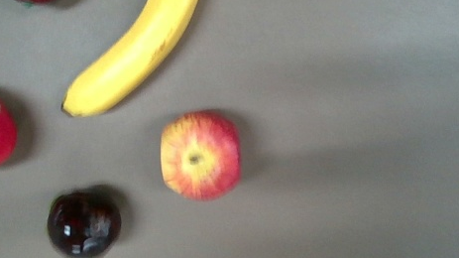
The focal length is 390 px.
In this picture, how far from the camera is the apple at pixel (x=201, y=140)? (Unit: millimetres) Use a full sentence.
Seen from the camera, the apple at pixel (x=201, y=140) lies at a depth of 290 mm.
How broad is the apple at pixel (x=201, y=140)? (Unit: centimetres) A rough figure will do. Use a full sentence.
Side to side, the width of the apple at pixel (x=201, y=140) is about 6 cm.
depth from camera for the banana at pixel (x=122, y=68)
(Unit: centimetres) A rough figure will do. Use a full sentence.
The banana at pixel (x=122, y=68) lies at roughly 31 cm from the camera.
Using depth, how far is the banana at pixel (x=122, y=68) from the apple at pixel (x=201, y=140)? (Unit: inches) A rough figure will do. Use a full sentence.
The real-world distance between the banana at pixel (x=122, y=68) and the apple at pixel (x=201, y=140) is approximately 3 in.
